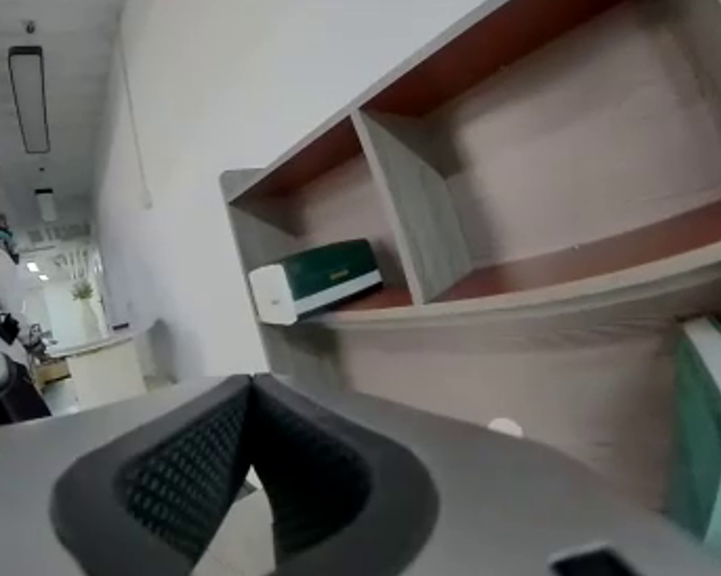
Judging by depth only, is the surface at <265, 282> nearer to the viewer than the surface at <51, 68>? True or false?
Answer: True.
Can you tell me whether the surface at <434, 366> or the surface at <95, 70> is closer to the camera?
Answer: surface at <434, 366>
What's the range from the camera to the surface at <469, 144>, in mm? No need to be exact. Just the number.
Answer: 370
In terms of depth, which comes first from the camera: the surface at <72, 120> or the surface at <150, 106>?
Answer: surface at <150, 106>
